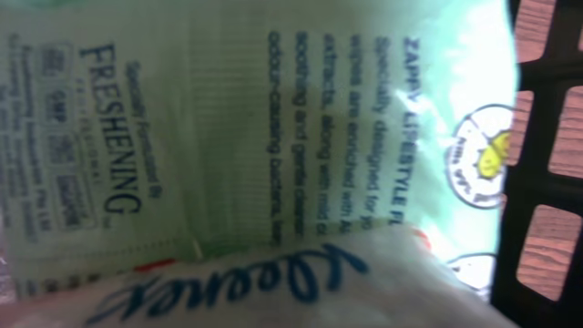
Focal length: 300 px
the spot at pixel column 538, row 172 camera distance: 3.7 inches
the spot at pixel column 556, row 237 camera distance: 8.1 inches
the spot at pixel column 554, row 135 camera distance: 3.6 inches
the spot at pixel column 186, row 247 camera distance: 2.8 inches
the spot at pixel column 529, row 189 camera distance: 3.8 inches
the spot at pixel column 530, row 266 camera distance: 8.2 inches
